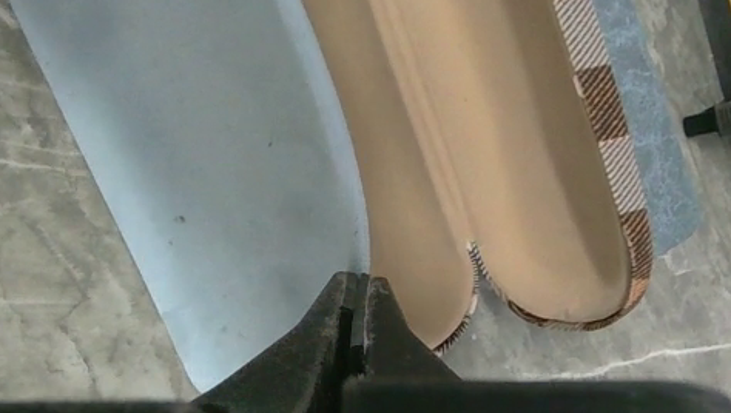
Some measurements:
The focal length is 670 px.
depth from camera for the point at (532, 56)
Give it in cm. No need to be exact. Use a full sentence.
In this image, the depth of the point at (532, 56) is roughly 17 centimetres.
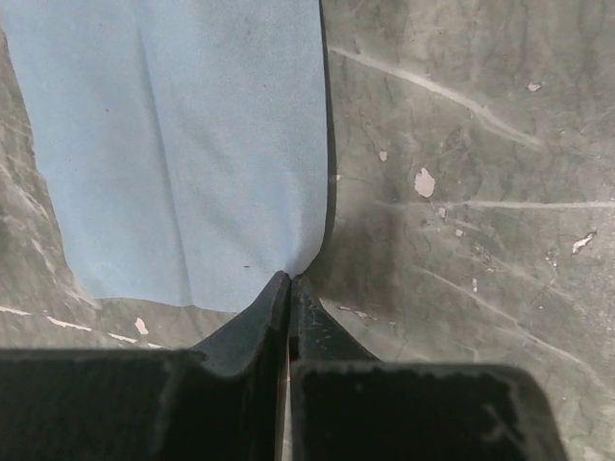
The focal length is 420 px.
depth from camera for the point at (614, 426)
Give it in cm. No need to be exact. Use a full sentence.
In this image, the depth of the point at (614, 426) is roughly 13 centimetres.
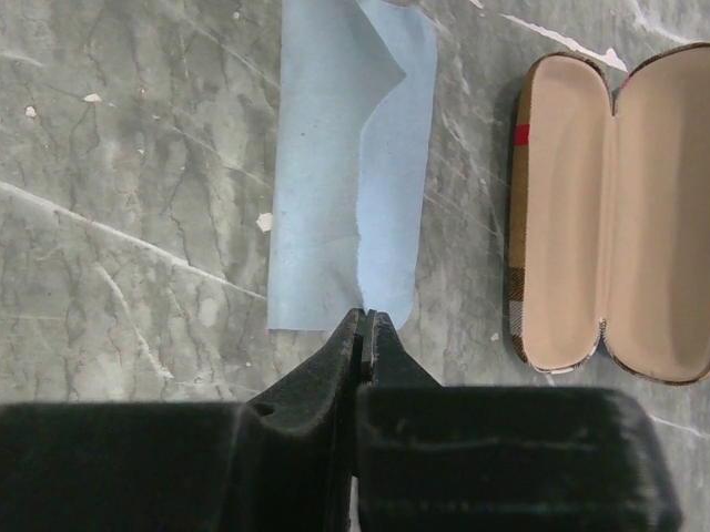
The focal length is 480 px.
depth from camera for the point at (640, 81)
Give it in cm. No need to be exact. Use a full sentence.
In this image, the depth of the point at (640, 81) is roughly 23 centimetres.
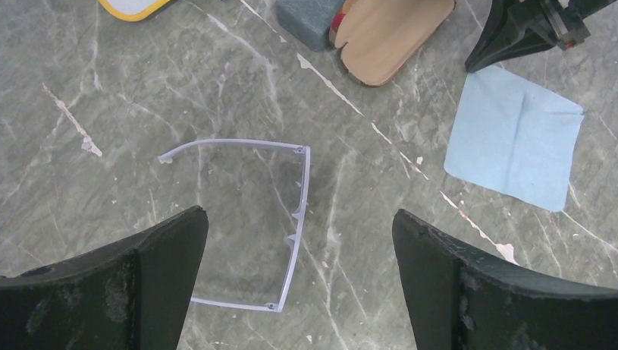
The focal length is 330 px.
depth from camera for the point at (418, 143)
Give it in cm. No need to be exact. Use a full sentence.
In this image, the depth of the point at (418, 143) is roughly 35 centimetres.
